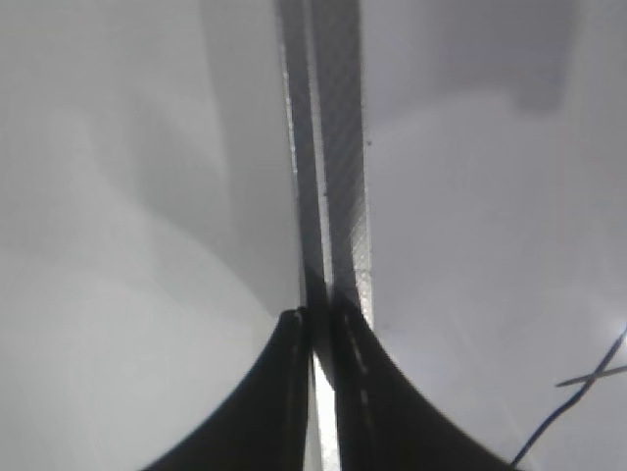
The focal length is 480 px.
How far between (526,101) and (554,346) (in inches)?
3.05

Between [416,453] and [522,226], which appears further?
[522,226]

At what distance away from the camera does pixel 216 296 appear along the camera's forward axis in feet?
0.473

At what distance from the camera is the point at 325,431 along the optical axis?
149 mm

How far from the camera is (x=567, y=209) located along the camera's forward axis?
137 millimetres

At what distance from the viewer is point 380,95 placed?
122mm

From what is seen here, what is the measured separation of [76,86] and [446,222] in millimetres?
104

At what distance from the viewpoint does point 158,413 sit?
0.158m

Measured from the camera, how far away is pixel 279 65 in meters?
0.121

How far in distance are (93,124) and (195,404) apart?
94 mm

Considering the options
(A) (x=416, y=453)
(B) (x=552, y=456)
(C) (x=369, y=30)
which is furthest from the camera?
(B) (x=552, y=456)

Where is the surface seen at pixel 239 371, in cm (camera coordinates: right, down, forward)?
(-2.3, 4.8, 15.3)

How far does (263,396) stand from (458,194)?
8.1 cm

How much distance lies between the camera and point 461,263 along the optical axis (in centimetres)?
14.1

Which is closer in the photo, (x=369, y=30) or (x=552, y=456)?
(x=369, y=30)

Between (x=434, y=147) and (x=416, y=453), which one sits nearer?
(x=416, y=453)

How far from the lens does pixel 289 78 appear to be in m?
0.117

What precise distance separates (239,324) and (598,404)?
120mm

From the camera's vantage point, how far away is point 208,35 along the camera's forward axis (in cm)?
12.0

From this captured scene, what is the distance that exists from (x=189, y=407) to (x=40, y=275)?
0.063 metres

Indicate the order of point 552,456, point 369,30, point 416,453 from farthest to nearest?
1. point 552,456
2. point 369,30
3. point 416,453

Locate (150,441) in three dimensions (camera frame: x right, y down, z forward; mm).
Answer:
(-54, 73, 161)

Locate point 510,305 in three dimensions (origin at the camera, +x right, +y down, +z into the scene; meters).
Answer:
(0.060, 0.026, 0.147)
